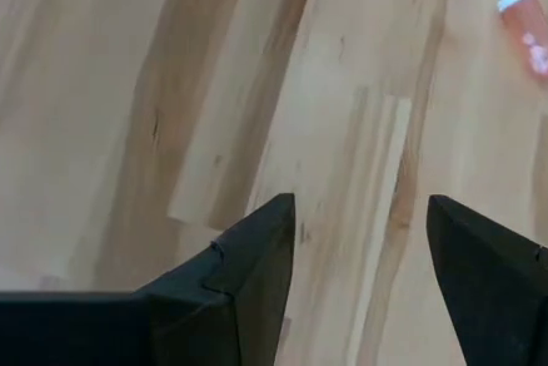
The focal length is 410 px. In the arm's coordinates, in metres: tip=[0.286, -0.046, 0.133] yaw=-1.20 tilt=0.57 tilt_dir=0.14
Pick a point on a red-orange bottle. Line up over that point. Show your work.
Red-orange bottle: pixel (532, 30)
Where the gripper would land: (314, 221)
Gap right in the image ≈ 0.164 m
Gap up in the image ≈ 0.140 m
Image right, in the arm's axes = (cos(yaw), sin(yaw)) = (cos(-1.20), sin(-1.20)) = (0.362, -0.932)
Image up, in the arm's axes = (-sin(yaw), cos(yaw)) = (0.932, 0.362)
Move = gap right * image right + gap up * image up = 0.164 * (0.362, -0.932) + 0.140 * (0.932, 0.362) = (0.190, -0.102) m
Goal = tip + move = (0.286, -0.046) + (0.190, -0.102) = (0.476, -0.148) m
Distance to move = sqrt(0.190^2 + (-0.102)^2) = 0.216 m
Lined up before moving (within 0.02 m)? 0.216 >= 0.02, so no
